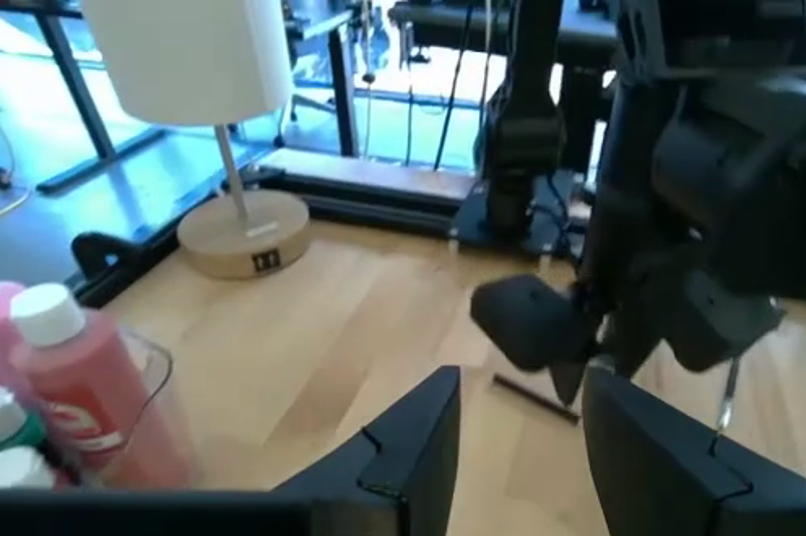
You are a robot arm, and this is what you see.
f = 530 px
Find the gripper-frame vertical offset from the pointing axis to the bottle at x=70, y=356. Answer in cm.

down 6.9 cm

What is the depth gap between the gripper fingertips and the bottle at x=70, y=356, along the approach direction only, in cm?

around 15.4 cm

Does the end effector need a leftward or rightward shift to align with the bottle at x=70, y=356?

left

